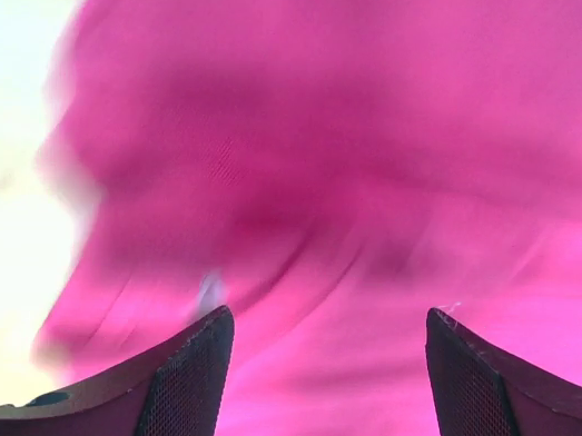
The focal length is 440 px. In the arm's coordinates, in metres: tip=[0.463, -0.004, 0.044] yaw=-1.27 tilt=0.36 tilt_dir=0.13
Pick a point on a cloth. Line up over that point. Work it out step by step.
Cloth: at (374, 157)
Where the gripper would land: (324, 278)
Gap right in the image ~ 0.017 m
Gap up in the image ~ 0.049 m
Image right, in the arm's axes = (cos(yaw), sin(yaw)) = (cos(-1.27), sin(-1.27)) = (0.296, -0.955)
Image up, in the arm's axes = (-sin(yaw), cos(yaw)) = (0.955, 0.296)
Move = gap right * image right + gap up * image up = 0.017 * (0.296, -0.955) + 0.049 * (0.955, 0.296) = (0.052, -0.002) m
New position = tip + move = (0.463, -0.004) + (0.052, -0.002) = (0.515, -0.006) m
Length of the move = sqrt(0.052**2 + (-0.002)**2) = 0.052 m
Lined up before moving (within 0.02 m)? 0.052 >= 0.02, so no
